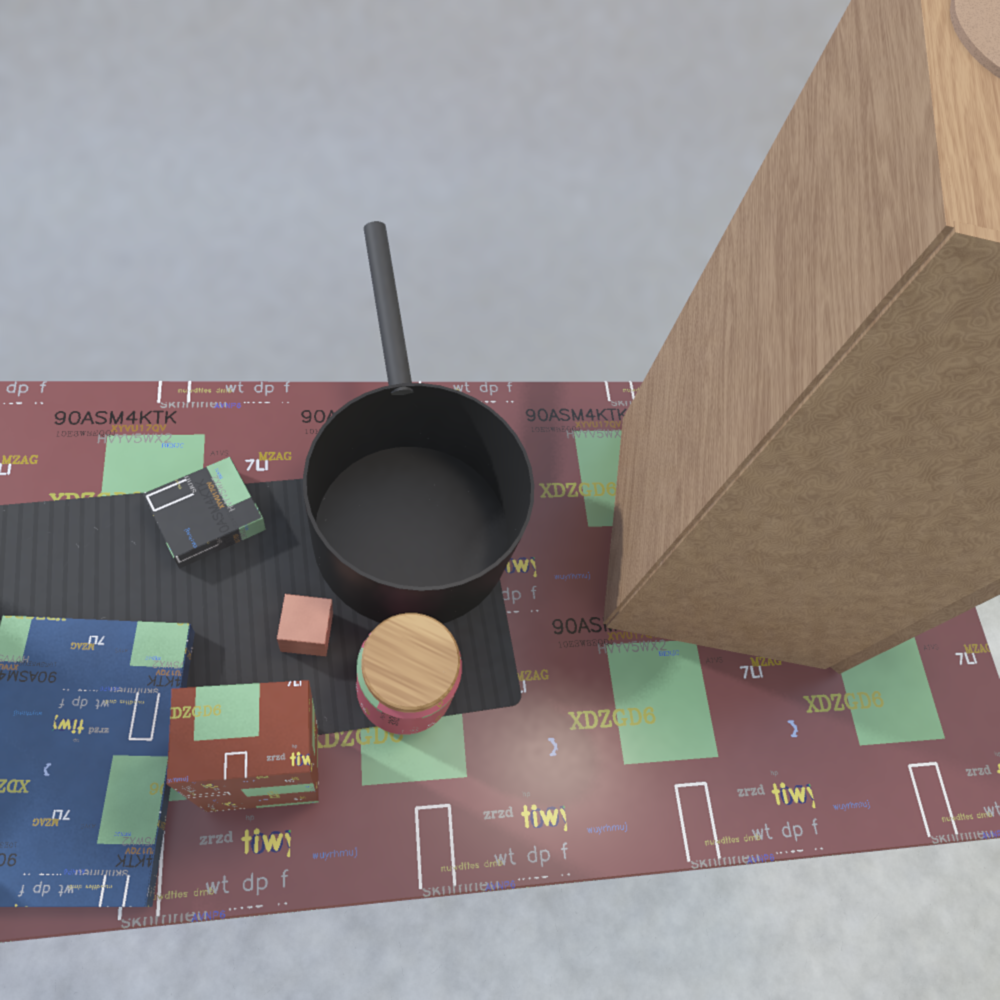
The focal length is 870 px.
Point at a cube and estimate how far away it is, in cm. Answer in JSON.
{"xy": [305, 625], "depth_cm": 76.2}
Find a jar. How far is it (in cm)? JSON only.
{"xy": [407, 673], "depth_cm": 70.2}
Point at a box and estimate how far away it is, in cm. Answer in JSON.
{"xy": [204, 512], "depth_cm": 80.5}
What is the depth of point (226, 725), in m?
0.589
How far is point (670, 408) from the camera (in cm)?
75.4
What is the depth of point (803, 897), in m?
1.558
